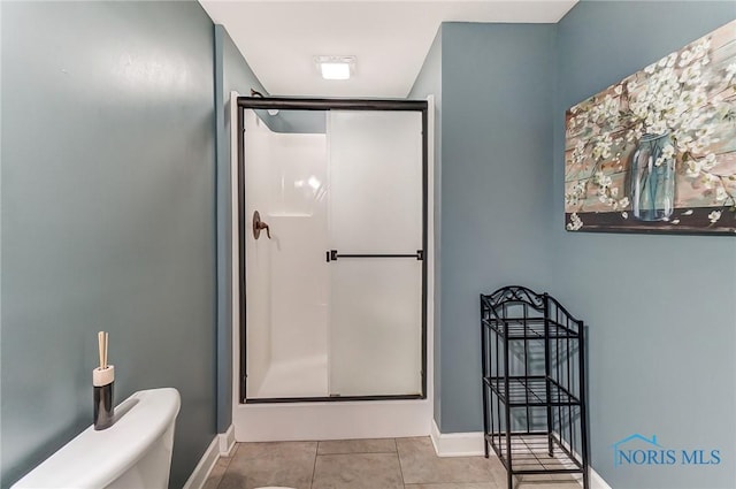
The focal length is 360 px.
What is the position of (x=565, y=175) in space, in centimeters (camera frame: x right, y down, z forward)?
(103, -36, 187)

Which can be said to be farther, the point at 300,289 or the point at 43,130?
the point at 300,289

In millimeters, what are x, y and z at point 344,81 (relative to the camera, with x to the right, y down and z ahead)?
(-181, -1253, 2740)

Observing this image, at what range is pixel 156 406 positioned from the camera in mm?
1063

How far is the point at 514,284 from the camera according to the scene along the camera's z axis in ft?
6.56

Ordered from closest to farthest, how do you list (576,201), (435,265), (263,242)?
(576,201)
(435,265)
(263,242)

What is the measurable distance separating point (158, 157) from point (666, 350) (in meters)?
2.04

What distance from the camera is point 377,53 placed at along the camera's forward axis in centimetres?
230

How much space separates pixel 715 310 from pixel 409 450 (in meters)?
1.59

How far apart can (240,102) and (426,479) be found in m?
2.30

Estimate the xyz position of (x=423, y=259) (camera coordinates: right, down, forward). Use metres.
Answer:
(0.34, 0.09, 2.20)

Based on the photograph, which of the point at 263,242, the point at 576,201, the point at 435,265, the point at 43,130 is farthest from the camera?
the point at 263,242

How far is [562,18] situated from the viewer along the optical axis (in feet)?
6.31

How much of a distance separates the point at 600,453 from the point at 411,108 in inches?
79.6

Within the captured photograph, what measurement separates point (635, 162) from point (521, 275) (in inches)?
32.1

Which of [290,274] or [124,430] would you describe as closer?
[124,430]

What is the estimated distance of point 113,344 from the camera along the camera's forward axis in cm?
115

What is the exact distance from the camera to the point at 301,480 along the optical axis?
1.82 metres

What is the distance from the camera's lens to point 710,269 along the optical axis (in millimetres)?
1138

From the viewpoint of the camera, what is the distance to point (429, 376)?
2168mm

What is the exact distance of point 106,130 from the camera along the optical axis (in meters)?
1.11

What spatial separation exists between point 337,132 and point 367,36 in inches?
22.7

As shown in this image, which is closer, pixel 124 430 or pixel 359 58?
pixel 124 430
